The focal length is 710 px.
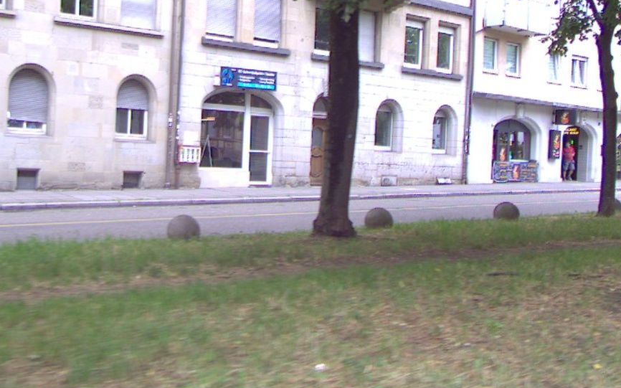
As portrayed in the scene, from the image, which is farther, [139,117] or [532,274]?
[139,117]

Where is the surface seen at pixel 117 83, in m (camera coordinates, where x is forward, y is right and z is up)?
(19.43, -5.49, 3.00)

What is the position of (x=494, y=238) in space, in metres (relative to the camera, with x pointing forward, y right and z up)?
(10.70, 2.52, -0.58)

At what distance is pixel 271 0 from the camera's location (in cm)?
2273

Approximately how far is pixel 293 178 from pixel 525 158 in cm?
1318

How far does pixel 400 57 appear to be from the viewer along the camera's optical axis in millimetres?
27142

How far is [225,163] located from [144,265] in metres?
15.2

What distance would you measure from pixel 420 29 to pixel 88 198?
16.0m

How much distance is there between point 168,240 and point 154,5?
12293 mm

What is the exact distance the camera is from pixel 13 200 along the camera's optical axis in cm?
1489

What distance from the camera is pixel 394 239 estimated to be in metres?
9.73

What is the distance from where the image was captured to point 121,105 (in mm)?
22979

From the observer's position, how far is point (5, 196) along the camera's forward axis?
1489 cm

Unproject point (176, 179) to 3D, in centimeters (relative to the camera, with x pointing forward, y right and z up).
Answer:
(2069, -399, 39)

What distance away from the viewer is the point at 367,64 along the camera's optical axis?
84.3 feet

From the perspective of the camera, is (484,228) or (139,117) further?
(139,117)

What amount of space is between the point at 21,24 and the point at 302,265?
1332cm

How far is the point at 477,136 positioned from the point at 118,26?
16603 mm

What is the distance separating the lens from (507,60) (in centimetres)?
3165

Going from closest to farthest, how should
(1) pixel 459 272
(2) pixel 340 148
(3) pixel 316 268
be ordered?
(3) pixel 316 268
(1) pixel 459 272
(2) pixel 340 148

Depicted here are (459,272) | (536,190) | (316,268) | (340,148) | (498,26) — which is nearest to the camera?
(316,268)

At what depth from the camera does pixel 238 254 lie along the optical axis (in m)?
7.96

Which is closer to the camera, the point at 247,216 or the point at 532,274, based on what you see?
the point at 532,274
